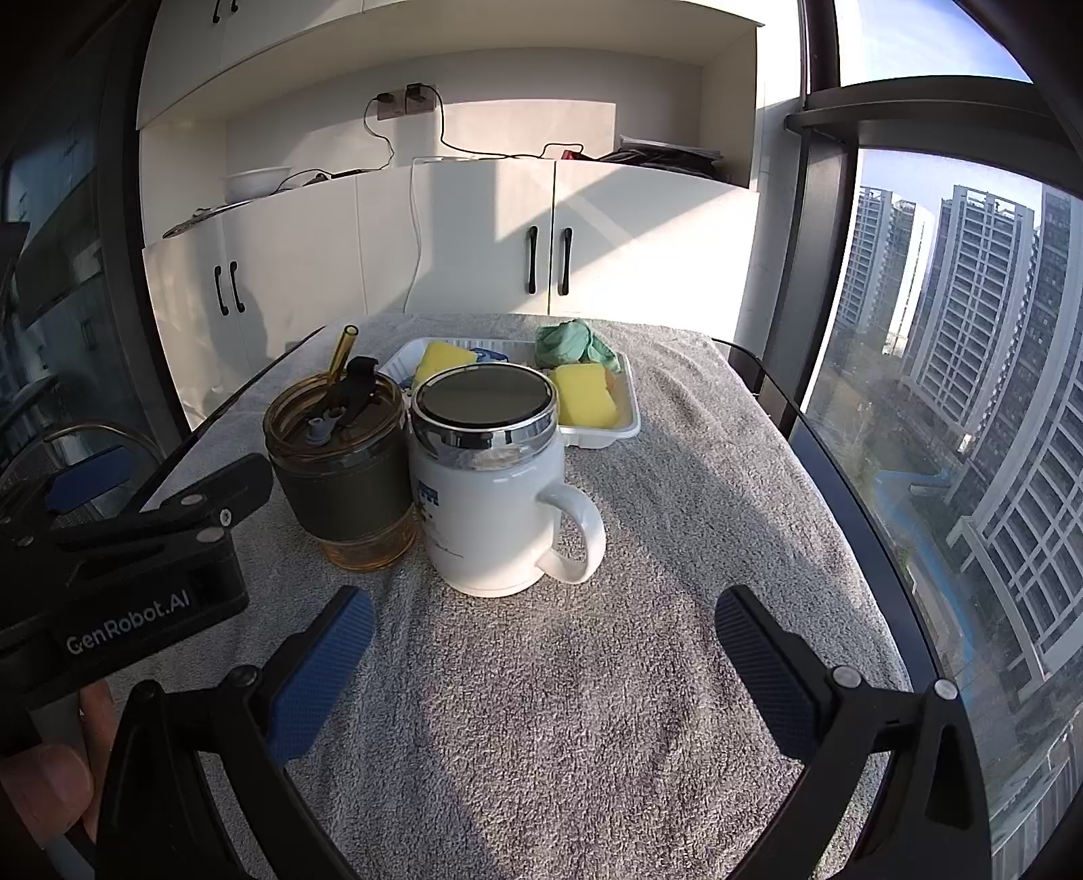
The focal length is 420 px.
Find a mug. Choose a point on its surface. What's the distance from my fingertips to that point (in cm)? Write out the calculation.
Where the fingertips would meet: at (546, 584), depth: about 12.9 cm
Mug: at (495, 487), depth: about 19.8 cm
Ahead = object depth - fingertip depth = 19.8 - 12.9 = 6.9 cm
Right of the fingertips: about -2.4 cm
Down from the fingertips: about -2.8 cm
Total distance = sqrt(ahead^2 + right^2 + down^2) = sqrt(6.9^2 + (-2.4)^2 + (-2.8)^2) = 7.8 cm
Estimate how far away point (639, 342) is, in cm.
60.6
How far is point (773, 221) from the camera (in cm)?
59.7
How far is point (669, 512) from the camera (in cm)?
31.5
